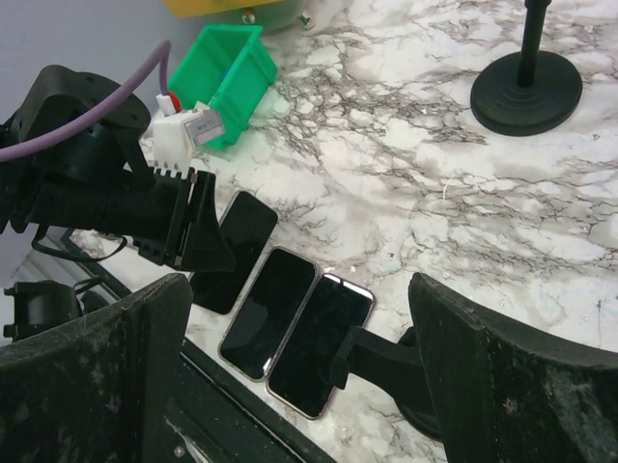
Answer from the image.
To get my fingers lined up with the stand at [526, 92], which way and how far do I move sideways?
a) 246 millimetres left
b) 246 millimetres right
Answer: b
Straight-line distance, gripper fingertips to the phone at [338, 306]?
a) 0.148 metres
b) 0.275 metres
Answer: b
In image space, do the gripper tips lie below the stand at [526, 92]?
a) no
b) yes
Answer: b
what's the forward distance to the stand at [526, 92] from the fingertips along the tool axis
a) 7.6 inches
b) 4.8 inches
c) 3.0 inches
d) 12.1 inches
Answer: d
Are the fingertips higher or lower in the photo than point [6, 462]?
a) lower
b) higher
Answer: b
